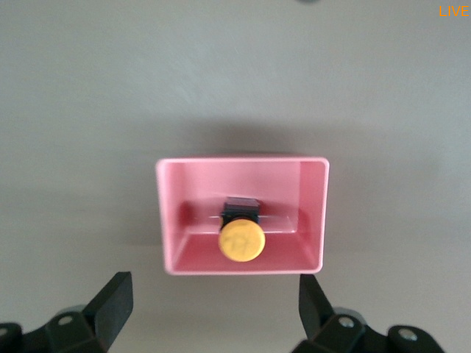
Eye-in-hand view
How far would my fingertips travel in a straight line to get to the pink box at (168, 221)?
Approx. 108 mm.

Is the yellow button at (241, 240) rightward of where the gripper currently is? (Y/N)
Y.

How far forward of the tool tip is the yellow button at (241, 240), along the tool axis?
Approx. 76 mm.

